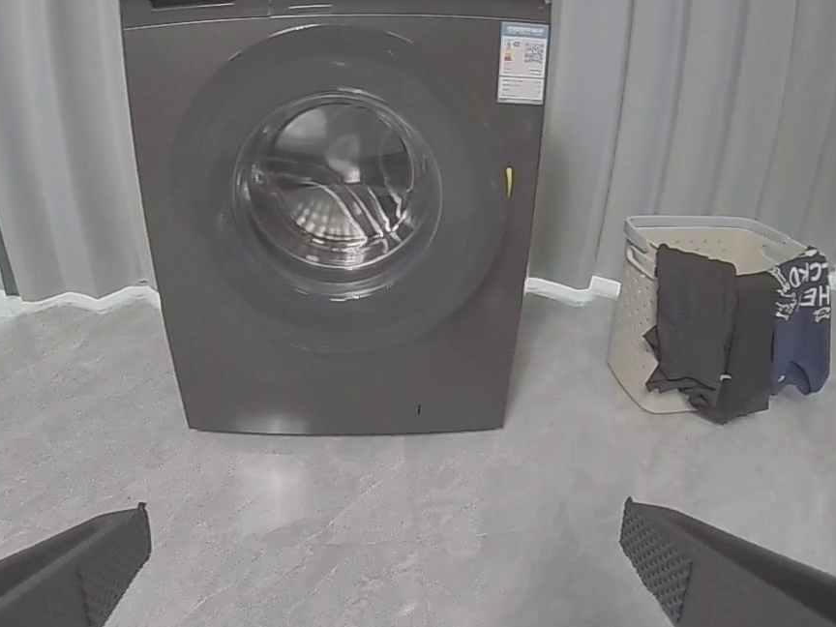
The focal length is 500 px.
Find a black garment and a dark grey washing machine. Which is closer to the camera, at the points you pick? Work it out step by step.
Black garment: at (695, 316), depth ~ 77.9 cm
Dark grey washing machine: at (333, 84), depth ~ 62.9 cm
Compare the depths: 62.9 < 77.9
Closer: dark grey washing machine
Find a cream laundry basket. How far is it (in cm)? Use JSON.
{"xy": [746, 244], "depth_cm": 100.7}
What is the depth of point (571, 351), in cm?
116.4
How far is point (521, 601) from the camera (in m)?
0.594
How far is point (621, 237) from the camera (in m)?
1.381
